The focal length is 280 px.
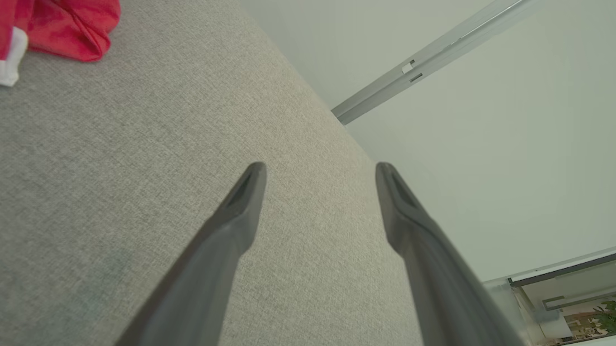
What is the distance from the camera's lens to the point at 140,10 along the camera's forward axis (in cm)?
21.2

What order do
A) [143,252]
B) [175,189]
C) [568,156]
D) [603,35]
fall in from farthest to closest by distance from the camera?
[568,156], [603,35], [175,189], [143,252]

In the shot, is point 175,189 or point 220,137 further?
point 220,137

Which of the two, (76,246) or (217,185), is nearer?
(76,246)

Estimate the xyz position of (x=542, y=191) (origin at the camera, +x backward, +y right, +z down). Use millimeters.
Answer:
(-853, 762, 60)

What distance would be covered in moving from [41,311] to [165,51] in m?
0.186

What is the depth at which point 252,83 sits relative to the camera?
28.6cm

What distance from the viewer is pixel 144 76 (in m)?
0.189

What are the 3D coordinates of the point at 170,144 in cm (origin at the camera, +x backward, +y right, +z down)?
(-18.5, -9.3, -2.0)

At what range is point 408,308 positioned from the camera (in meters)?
0.335

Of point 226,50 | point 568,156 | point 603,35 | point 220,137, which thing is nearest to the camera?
point 220,137

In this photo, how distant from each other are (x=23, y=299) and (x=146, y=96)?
129 millimetres

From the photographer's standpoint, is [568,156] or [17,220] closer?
[17,220]

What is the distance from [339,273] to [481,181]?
0.804m

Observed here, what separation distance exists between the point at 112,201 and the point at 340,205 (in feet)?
0.723

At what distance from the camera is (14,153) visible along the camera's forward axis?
123mm

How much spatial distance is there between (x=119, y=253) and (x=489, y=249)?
124.1 centimetres

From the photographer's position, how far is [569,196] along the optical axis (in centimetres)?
84.8

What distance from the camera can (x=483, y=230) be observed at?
3.257 feet

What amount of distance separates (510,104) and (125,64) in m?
0.854

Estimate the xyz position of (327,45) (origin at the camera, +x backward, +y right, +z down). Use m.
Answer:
(-0.674, 0.051, -0.327)

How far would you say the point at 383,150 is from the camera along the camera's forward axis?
2.785ft

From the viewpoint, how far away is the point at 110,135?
0.519ft
